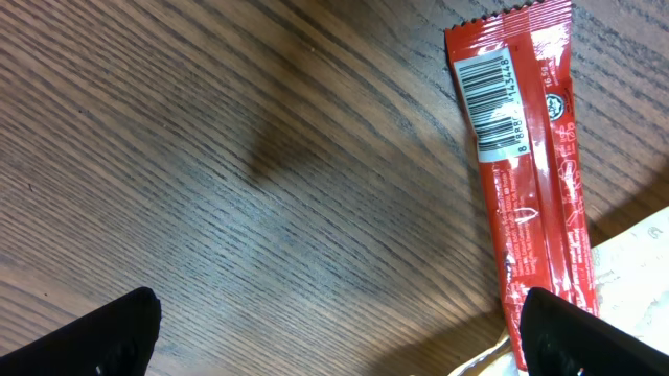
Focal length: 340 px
With respect to the gripper, is the red stick packet at (507, 47) located on the left or on the right?
=> The lateral correction needed for the red stick packet at (507, 47) is to the right.
How far above or below the gripper's pointing line does the red stick packet at (507, 47) sit in the in-hand camera?
=> On the wrist cam picture, the red stick packet at (507, 47) is away from where the fingers aim, vertically, by 6.6 centimetres up.
What forward advance puts the fingertips level with the red stick packet at (507, 47)?
=> The forward offset of the red stick packet at (507, 47) from the gripper's fingertips along the approach axis is 3.8 centimetres.
